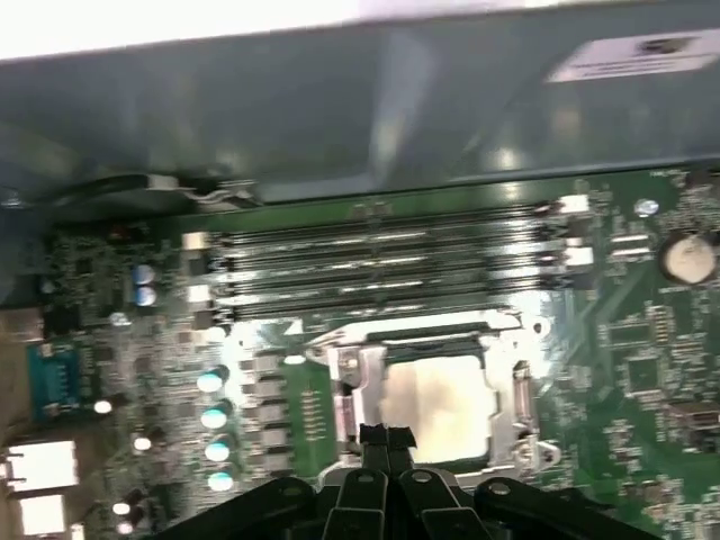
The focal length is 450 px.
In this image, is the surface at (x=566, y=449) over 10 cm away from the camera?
yes
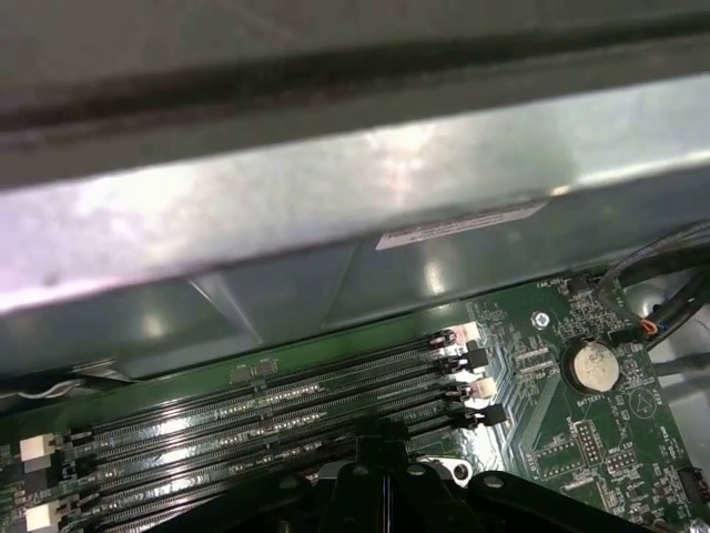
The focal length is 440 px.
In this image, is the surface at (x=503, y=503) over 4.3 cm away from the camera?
yes
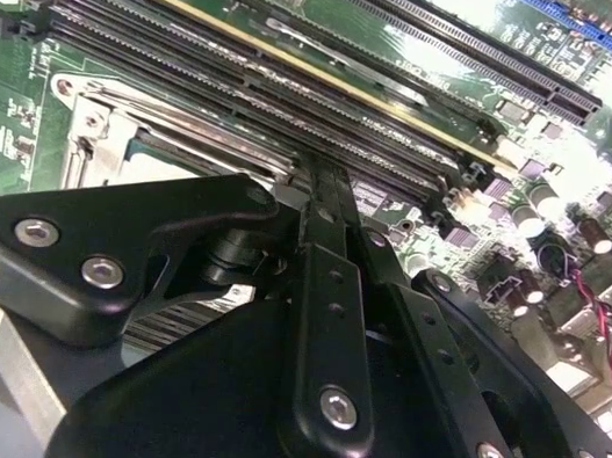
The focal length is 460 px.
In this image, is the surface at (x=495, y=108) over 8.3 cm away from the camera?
yes
